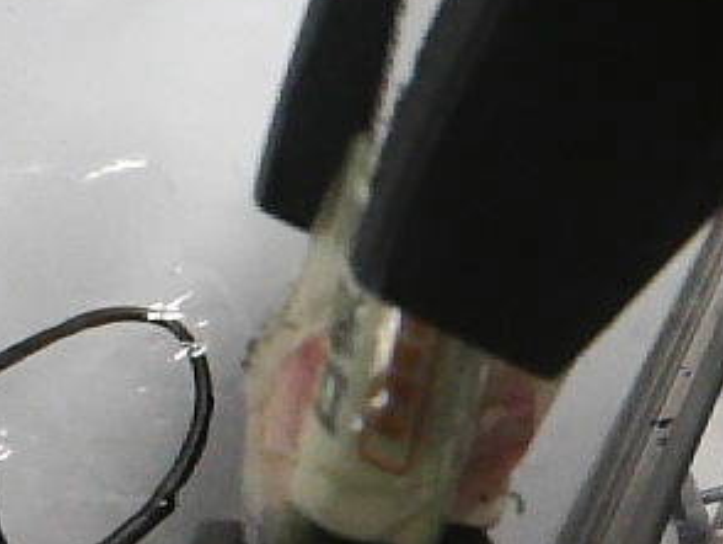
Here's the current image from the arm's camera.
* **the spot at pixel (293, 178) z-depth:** 144 millimeters
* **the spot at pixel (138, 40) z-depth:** 237 millimeters
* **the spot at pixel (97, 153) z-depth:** 221 millimeters
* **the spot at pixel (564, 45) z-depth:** 92 millimeters
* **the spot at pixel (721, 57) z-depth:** 93 millimeters
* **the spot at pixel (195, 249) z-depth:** 226 millimeters
